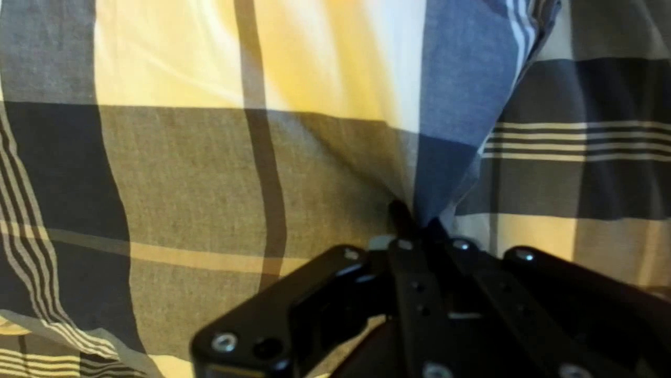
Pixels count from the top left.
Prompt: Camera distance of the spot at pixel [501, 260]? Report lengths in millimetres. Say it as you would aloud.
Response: one hundred twenty-three millimetres

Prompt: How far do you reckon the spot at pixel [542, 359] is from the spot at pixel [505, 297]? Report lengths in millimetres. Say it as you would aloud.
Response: twenty-two millimetres

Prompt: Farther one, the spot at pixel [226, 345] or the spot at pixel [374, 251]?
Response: the spot at pixel [374, 251]

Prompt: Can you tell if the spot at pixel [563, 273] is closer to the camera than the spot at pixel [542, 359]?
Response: nope

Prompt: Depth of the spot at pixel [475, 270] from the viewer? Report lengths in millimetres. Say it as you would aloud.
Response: one hundred seven millimetres

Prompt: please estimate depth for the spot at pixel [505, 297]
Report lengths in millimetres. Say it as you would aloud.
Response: ninety-three millimetres

